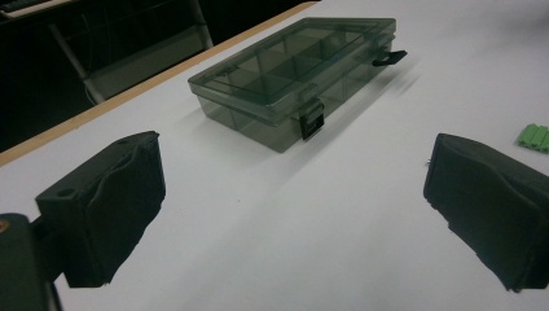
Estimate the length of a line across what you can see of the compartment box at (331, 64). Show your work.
Actual span ~ 21.1 cm
Opposite edges: (222, 122), (394, 31)
Apparent span = sqrt((394 - 222)**2 + (122 - 31)**2) = 195 px
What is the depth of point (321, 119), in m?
0.257
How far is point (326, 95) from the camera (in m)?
0.261
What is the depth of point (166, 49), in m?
1.735
